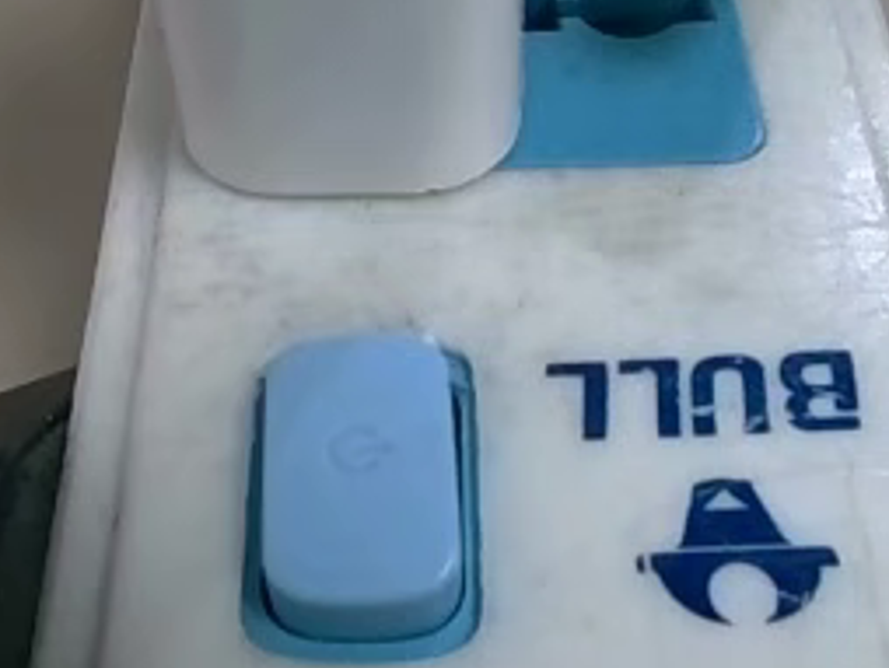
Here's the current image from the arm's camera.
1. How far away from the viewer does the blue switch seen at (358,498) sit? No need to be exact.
The camera is separated from the blue switch seen at (358,498) by 7 centimeters.
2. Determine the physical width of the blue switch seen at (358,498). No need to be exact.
The width across the blue switch seen at (358,498) works out to 1 centimeter.
